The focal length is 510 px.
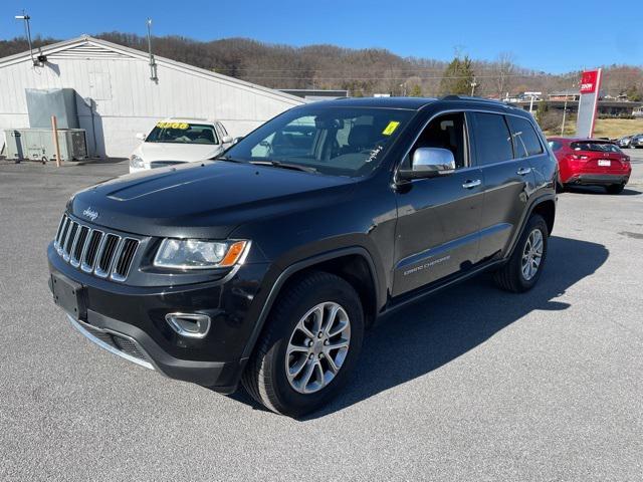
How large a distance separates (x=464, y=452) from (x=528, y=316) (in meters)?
2.29

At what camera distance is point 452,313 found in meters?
4.66

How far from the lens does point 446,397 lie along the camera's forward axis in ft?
10.6

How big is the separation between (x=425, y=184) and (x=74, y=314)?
2366 millimetres

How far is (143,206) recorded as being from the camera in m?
2.70

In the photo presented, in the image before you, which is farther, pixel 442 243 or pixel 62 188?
pixel 62 188

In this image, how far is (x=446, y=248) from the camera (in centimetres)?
382

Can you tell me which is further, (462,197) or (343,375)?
(462,197)

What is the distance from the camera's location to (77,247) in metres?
2.88

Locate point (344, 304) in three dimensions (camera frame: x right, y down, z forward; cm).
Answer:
(13, 38, 299)

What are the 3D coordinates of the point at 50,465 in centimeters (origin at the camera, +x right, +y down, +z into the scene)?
(-133, 110, 249)

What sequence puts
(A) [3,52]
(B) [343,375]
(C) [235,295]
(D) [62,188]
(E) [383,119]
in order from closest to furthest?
1. (C) [235,295]
2. (B) [343,375]
3. (E) [383,119]
4. (D) [62,188]
5. (A) [3,52]

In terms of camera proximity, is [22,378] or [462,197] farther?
[462,197]

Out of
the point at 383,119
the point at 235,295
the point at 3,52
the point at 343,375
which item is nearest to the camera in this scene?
the point at 235,295

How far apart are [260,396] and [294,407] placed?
22cm

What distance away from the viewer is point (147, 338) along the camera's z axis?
2.52 meters

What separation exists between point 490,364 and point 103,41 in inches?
844

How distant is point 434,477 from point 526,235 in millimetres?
3172

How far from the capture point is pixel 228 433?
2801 mm

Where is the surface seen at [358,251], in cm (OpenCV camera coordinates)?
(22, 6, 299)

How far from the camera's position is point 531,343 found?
407 centimetres

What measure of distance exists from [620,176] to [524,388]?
40.1ft

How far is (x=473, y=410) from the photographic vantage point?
3.10 metres
